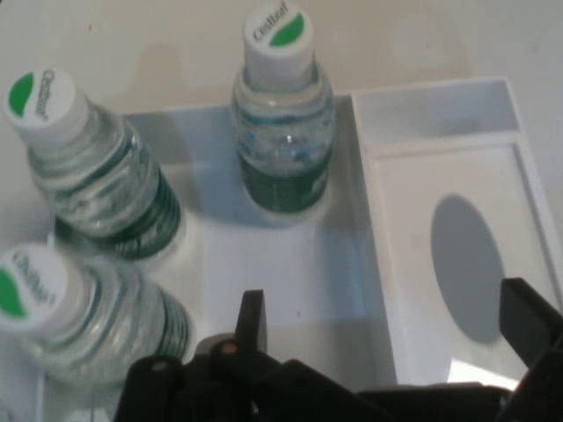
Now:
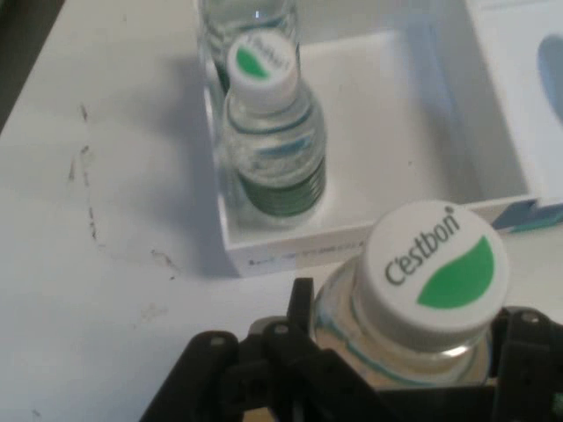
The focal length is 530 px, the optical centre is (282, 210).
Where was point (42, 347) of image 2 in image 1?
out of view
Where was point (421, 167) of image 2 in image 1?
[310, 317]
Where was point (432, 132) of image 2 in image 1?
[326, 276]
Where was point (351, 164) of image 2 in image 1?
[233, 309]
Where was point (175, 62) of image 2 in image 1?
hidden
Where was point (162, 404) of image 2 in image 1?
on the gripper
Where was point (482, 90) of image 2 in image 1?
[368, 250]
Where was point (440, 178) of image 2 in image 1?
[329, 331]
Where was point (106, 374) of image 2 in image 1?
out of view
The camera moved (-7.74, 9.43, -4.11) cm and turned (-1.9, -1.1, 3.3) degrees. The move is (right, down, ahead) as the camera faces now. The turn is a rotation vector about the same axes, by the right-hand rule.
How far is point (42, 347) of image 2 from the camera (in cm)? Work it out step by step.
In image 1: out of view, so can't triangulate
Estimated depth ≈ 38.2 cm
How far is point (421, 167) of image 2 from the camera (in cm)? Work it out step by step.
In image 1: (310, 317)
Lens distortion: small
Corrected for the turn = (310, 317) rotated by (1.9, 1.1, -3.3) degrees = (326, 297)
Disparity in y = 297 - 167 = 130 px
Pixels from centre = 297 - 210 = 87 px
Depth = (focal length * move down - pixels from centre * move ahead) / disparity = (530 * 9.43 - 87 * (-4.11)) / 130 = (4997.9 - (-357.57)) / 130 = 5355.47 / 130 = 41.2 cm
